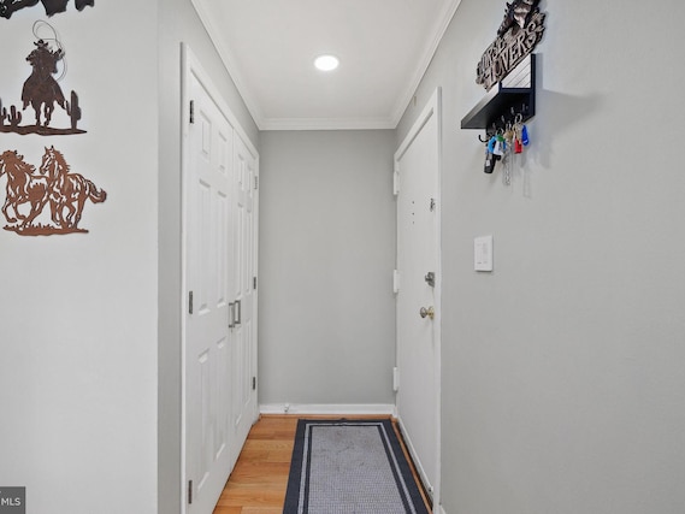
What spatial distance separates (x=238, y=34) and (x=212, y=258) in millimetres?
1127

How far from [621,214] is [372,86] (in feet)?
6.79

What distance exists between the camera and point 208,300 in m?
1.85

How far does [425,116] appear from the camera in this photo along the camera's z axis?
7.00 ft

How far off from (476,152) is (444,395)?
3.53 ft

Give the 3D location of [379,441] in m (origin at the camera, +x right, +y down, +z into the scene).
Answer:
(0.25, 1.25, 2.69)

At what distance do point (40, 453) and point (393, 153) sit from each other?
2.77 m

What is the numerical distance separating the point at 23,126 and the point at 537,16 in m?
1.59

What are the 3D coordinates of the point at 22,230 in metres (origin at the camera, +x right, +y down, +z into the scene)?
(-1.07, -0.09, 1.27)

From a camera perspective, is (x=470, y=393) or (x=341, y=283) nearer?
(x=470, y=393)

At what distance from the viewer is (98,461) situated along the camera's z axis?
1278mm

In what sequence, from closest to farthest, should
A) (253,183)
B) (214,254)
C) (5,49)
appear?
(5,49) < (214,254) < (253,183)

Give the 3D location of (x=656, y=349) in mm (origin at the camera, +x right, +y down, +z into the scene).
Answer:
(541, 160, 702)

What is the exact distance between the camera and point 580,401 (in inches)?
35.4

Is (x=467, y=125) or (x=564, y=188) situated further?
(x=467, y=125)

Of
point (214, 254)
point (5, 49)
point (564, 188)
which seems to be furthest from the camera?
point (214, 254)

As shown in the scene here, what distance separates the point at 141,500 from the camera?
1.28m

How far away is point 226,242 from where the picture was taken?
2.19m

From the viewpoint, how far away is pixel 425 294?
221 centimetres

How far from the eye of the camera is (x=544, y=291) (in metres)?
1.04

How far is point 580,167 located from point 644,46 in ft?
0.81

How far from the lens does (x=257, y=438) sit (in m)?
2.71

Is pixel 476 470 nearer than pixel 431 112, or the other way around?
pixel 476 470
